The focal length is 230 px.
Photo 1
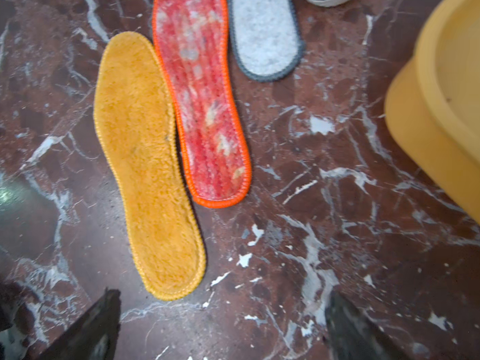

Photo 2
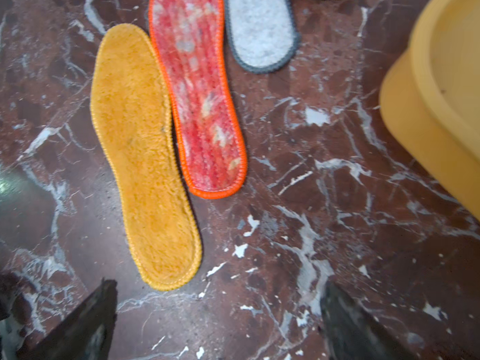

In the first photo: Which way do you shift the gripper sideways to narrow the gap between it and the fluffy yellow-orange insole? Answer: left
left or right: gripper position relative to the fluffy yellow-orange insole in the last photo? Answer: right
